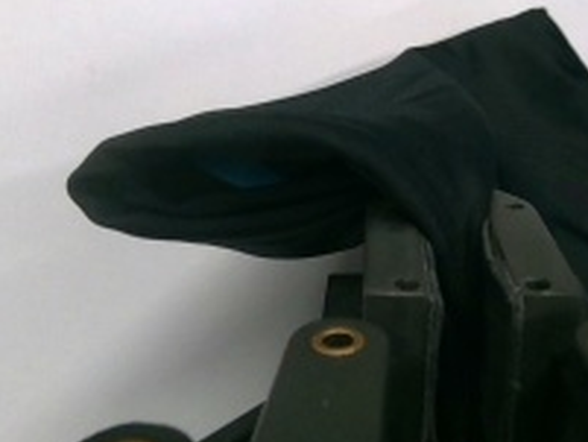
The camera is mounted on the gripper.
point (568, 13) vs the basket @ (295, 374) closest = Not in frame
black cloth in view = Yes
